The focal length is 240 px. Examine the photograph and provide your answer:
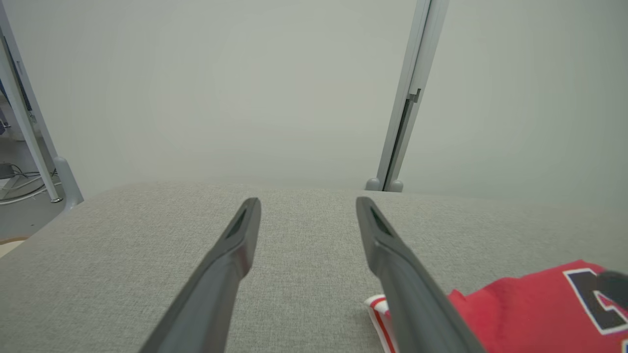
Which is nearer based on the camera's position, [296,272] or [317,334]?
[317,334]

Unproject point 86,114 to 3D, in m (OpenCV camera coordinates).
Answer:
(-0.656, -0.200, 0.644)

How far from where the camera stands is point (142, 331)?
0.564 feet

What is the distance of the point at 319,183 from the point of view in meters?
0.754

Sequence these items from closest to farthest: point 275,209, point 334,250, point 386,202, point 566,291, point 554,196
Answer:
point 566,291, point 334,250, point 275,209, point 386,202, point 554,196

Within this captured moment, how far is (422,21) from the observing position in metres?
0.556

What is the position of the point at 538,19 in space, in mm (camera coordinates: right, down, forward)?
(527, -396, 539)

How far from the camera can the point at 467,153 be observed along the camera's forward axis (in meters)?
0.704

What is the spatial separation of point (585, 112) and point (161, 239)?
3.422 ft

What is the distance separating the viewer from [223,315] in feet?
0.213

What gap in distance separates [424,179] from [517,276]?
530 millimetres

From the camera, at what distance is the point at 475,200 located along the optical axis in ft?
1.389

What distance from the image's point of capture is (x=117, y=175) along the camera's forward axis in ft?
2.424

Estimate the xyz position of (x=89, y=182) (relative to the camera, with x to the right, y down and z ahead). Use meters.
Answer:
(-0.738, -0.009, 0.741)

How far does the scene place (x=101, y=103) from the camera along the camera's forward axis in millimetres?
632

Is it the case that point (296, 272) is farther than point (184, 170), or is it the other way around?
point (184, 170)

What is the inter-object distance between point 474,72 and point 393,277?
2.365ft

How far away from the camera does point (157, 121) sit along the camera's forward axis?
0.659 metres

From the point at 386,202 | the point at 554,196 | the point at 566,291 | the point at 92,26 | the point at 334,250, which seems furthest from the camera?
the point at 554,196

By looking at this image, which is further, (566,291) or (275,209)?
(275,209)

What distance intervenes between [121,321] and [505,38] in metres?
0.855

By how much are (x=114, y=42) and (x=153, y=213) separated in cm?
55.1

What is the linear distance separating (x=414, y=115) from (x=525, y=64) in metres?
0.294
